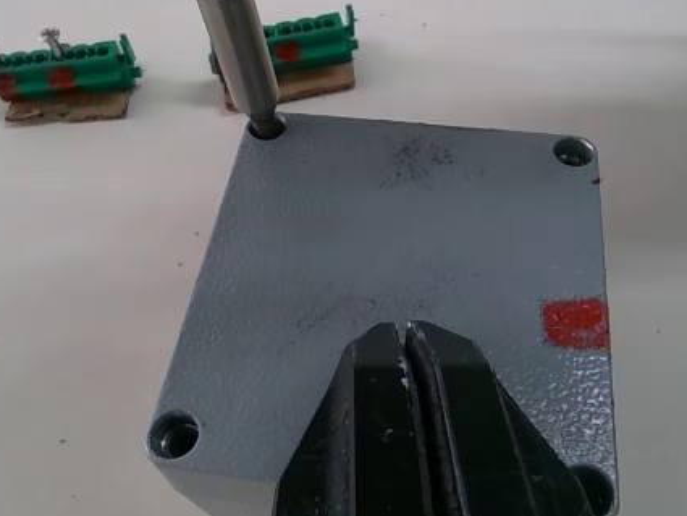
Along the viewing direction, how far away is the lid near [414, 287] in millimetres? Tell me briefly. Roughly 111 millimeters.
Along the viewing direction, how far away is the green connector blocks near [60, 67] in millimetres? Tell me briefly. Roughly 206 millimeters.
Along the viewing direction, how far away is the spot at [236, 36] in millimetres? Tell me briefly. Roughly 112 millimeters.
